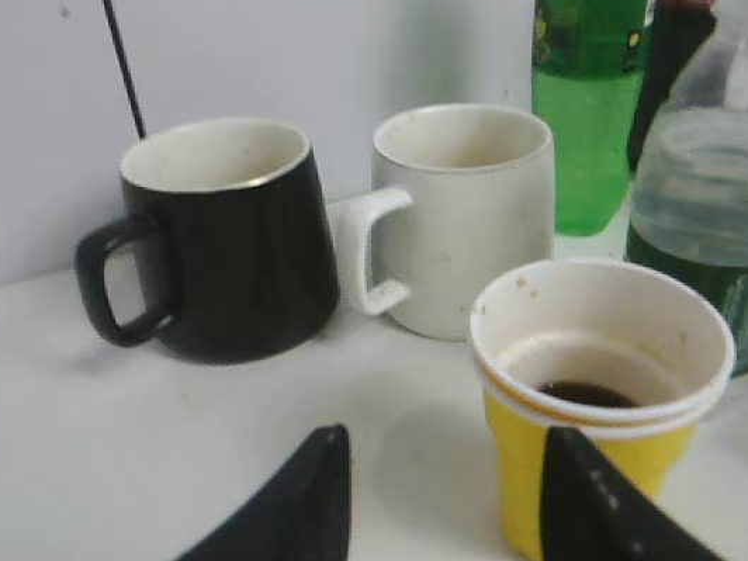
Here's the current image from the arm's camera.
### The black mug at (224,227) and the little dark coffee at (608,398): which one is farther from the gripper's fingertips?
The black mug.

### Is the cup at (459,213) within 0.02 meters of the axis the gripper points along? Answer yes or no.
Yes.

